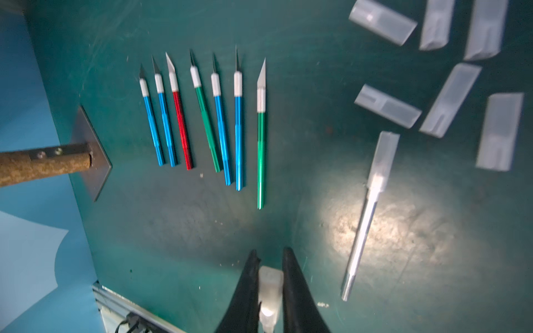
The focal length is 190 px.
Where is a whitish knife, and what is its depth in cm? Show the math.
Location: (363, 228)
Edge pixels: (345, 301), (390, 132)
Span in pixels = sqrt((390 - 345)^2 + (301 - 132)^2) = 175 px
Real span: about 14.7 cm
Depth = focal length * real span / span in pixels = 190 * 14.7 / 175 = 16.0 cm
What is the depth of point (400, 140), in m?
0.136
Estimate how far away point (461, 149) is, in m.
0.121
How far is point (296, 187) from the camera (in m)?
0.179
